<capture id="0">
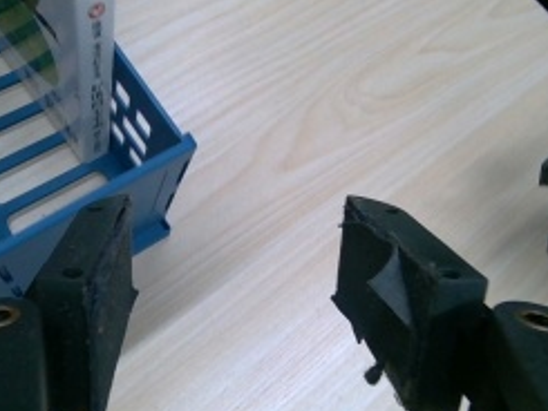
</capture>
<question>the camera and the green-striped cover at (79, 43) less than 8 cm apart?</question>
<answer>No.</answer>
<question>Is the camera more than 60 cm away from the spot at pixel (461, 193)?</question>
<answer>No.</answer>
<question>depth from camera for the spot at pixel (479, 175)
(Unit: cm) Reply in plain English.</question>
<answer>It's about 35.7 cm away.</answer>
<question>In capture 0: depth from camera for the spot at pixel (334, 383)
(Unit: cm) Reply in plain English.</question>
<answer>26.8 cm.</answer>
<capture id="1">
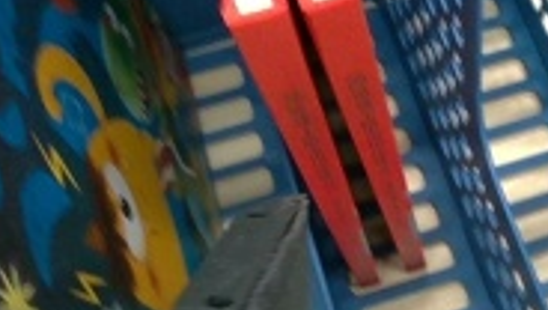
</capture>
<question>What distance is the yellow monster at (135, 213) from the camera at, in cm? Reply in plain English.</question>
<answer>It's about 24.8 cm away.</answer>
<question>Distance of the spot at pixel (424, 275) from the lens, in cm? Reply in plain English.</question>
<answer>Looks like 33.6 cm.</answer>
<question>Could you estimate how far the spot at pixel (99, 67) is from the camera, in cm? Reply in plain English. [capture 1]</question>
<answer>26.3 cm from the camera.</answer>
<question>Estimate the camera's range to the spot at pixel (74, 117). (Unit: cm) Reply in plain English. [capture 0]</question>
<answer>It's about 21.8 cm away.</answer>
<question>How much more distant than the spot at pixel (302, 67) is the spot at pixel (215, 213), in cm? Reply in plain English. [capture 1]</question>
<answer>22.6 cm behind.</answer>
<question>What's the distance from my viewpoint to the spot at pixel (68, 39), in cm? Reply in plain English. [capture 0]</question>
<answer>Around 16.9 cm.</answer>
